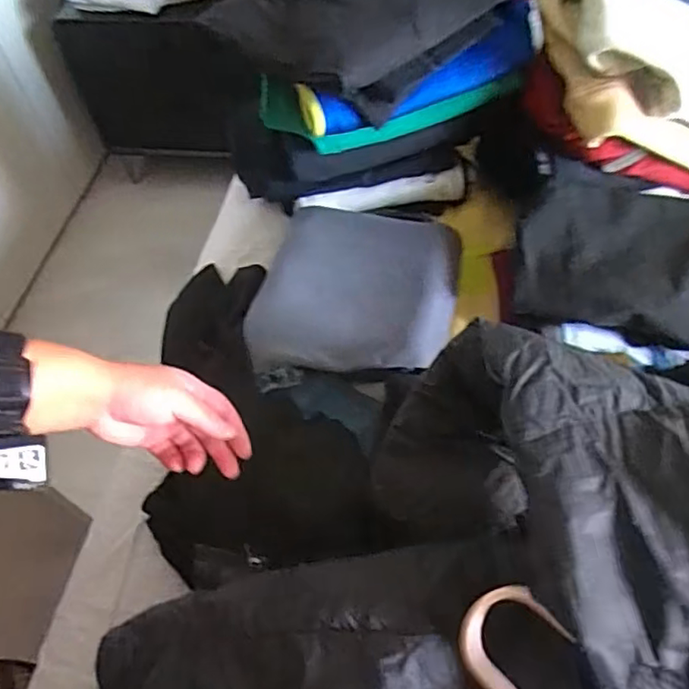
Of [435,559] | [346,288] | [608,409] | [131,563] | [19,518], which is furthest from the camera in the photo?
[19,518]

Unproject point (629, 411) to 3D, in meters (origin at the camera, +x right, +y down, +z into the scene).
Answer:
(0.179, 0.043, 0.377)

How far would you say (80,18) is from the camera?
1408 millimetres

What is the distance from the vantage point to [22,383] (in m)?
0.383

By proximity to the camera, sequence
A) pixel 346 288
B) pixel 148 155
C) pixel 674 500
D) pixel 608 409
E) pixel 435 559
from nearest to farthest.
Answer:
1. pixel 674 500
2. pixel 608 409
3. pixel 435 559
4. pixel 346 288
5. pixel 148 155

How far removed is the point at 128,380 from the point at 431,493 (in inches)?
9.80

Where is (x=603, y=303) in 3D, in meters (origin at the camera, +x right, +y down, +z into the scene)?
(0.265, -0.041, 0.615)

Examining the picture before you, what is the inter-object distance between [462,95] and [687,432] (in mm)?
473

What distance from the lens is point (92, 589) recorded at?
0.583m

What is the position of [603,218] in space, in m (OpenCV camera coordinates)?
(0.279, -0.134, 0.651)

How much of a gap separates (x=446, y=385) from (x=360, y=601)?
0.173m

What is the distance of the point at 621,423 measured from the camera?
37.2 centimetres

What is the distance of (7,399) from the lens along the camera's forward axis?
374 millimetres

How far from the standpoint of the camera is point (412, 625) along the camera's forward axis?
0.411 metres

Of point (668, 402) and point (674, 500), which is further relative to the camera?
point (668, 402)

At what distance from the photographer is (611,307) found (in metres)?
0.614

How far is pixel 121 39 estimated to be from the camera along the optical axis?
1.398m

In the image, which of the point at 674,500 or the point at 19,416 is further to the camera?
the point at 19,416

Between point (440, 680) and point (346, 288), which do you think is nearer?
point (440, 680)

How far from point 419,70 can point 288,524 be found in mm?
484

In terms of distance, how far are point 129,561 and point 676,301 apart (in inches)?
23.94

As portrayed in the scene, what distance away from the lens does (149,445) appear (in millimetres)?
475

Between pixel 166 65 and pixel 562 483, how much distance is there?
4.639 ft
